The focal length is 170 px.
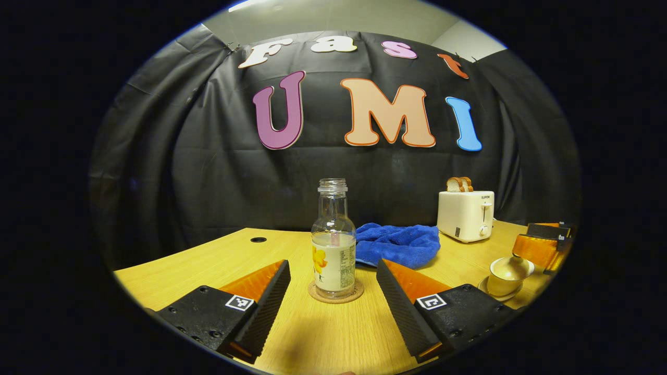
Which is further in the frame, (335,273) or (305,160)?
(305,160)

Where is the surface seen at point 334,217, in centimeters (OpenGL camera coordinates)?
(0.2, -3.5, -19.9)

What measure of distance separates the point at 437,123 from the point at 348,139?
0.378m

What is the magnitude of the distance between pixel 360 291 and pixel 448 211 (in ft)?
1.392

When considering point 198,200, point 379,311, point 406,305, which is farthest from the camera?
point 198,200

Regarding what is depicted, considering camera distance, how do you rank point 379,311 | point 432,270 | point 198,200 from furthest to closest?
point 198,200
point 432,270
point 379,311

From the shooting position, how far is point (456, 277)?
0.198 metres

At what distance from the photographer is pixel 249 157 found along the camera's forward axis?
1.808 feet

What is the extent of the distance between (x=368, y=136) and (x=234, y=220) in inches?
24.21

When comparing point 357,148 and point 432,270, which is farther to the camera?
point 357,148

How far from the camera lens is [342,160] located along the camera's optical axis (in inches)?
21.31

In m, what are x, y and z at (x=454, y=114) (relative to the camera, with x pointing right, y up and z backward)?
(0.520, 0.379, -0.505)

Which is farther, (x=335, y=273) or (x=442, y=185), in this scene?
(x=442, y=185)

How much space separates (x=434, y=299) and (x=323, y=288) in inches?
6.77

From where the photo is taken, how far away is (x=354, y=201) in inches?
21.91

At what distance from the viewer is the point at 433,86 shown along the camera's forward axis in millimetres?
497

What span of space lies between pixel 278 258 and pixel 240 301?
0.317 meters

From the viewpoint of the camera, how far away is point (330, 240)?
187mm

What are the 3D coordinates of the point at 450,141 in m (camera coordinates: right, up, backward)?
(0.466, 0.230, -0.518)

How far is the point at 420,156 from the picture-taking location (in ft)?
1.735

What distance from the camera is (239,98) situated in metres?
0.524

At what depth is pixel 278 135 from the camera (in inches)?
21.03

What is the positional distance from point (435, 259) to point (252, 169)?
25.38 inches
